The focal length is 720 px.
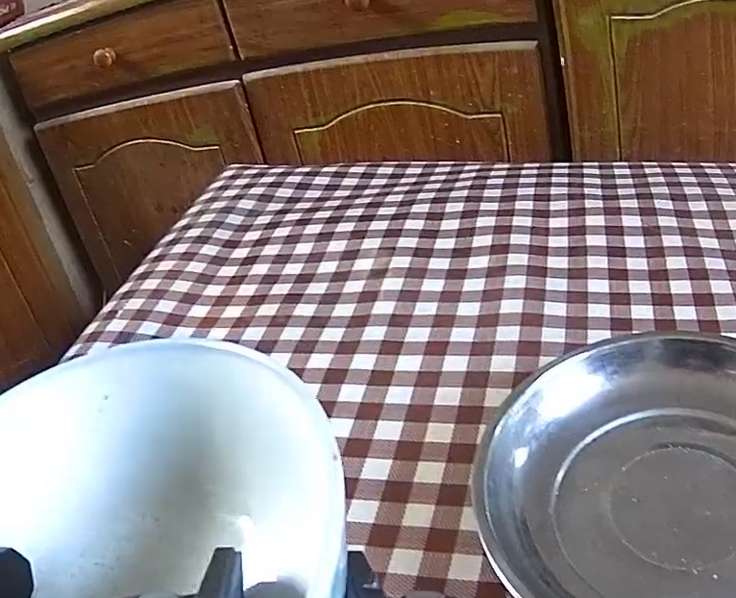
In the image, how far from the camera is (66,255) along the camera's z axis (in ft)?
3.708

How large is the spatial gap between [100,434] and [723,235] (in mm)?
516

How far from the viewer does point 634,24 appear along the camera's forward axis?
687mm

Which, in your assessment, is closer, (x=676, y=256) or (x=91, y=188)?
(x=676, y=256)

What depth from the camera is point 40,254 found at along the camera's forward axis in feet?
3.581

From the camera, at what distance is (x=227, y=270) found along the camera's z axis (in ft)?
2.035

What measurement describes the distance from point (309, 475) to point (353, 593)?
0.083 ft

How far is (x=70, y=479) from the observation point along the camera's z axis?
0.165 m

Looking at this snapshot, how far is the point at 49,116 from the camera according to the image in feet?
3.247

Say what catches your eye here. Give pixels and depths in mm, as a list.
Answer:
- shallow steel plate (685, 490): 334 mm
- tablecloth (564, 261): 536 mm
- bowl (103, 473): 166 mm

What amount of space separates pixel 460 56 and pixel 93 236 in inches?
25.95

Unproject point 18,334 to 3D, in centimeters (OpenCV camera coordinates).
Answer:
(-59.5, 4.9, 112.2)

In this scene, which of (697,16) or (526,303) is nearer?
(526,303)

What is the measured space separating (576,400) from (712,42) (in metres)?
0.502

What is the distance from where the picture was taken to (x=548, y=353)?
17.75 inches

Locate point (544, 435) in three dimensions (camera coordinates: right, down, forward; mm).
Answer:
(96, 71, 373)

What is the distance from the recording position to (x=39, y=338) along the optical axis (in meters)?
1.144

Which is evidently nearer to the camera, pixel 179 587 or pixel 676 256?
pixel 179 587
